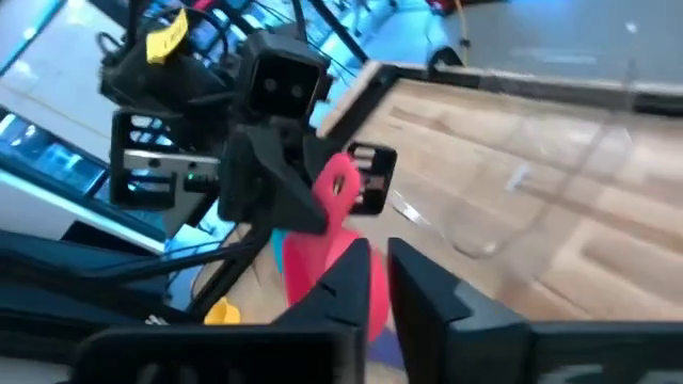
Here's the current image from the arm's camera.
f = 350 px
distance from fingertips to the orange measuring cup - 7.4 centimetres
